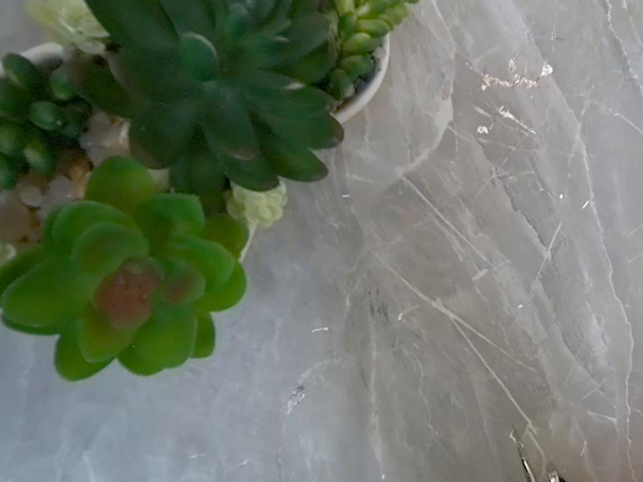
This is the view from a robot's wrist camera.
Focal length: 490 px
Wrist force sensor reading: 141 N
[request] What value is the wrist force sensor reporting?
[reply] The wrist force sensor is reporting 141 N.
[request] Measure the point at (107, 228) to the potted succulent @ (173, 96), straight line. Answer in centimeters. Round it.
[reply] 4cm
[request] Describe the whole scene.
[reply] A cluster of succulents in different shades of green sits in a pale pot with small pebbles at the upper left. The rest of the view is mostly a grey surface with white, marble-like veins. A small dark, shiny object just enters the view at the bottom right.
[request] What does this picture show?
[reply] It shows green succulents in a white pot on a grey, marble-patterned surface.
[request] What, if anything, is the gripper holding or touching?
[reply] The gripper doesn't appear to be holding or touching anything in view.
